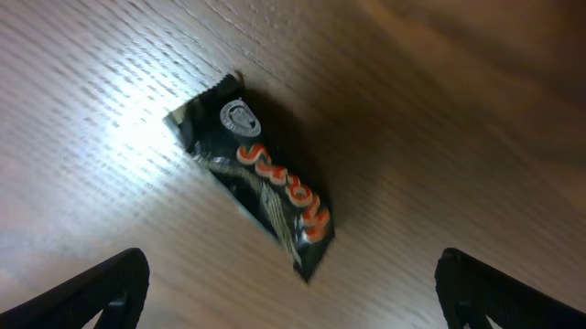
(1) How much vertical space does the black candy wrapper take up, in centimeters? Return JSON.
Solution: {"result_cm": 2.7}
